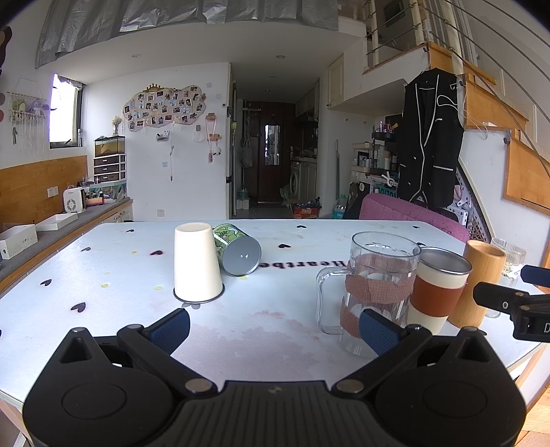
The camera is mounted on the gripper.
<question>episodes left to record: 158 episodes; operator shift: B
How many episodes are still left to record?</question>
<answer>There are 158 episodes left to record.</answer>
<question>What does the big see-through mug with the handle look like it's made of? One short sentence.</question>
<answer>It looks like clear glass.</answer>
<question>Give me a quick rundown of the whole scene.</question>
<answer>A white table with dark specks holds several cups, including a cream one standing upright, a green patterned one on its side and a clear mug with a handle. Two black gripper fingers are in the foreground. Behind the table is a home interior with white walls, a hallway leading to a dark door, and wooden panels.</answer>
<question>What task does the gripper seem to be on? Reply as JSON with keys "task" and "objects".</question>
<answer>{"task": "handling or arranging cups on a table", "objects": ["cups", "clear glass mug"]}</answer>
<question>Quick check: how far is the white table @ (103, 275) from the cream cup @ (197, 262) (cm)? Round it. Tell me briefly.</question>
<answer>Roughly 24 centimetres.</answer>
